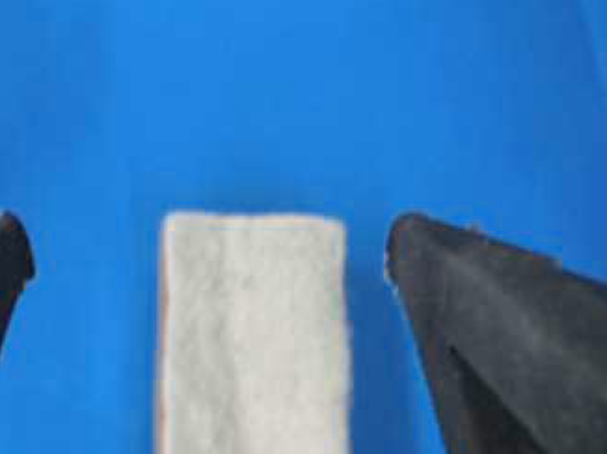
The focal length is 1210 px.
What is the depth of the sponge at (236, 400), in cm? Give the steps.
Real size ≈ 5.5 cm
Edges: (153, 400), (350, 400)
Size in pixels = 350 - 153 = 197 px
Depth = focal length × real size / size in pixels = 1210 × 5.5 / 197 = 33.8 cm
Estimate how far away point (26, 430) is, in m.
0.360
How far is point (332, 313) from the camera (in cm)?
35.0
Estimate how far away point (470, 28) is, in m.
0.431
